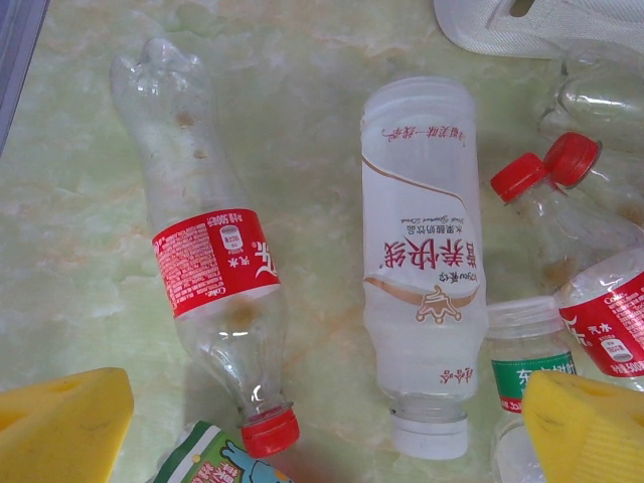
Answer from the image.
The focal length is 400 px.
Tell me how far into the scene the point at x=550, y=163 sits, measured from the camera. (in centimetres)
Approx. 24.0 centimetres

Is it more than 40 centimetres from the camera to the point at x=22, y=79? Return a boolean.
False

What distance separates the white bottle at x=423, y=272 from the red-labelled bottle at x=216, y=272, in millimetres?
Approx. 103 millimetres

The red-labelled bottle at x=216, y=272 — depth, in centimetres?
Approx. 20.1 centimetres

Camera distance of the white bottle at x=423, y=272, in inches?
Approx. 7.6 inches

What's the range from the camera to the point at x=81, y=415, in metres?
Approx. 0.076 metres

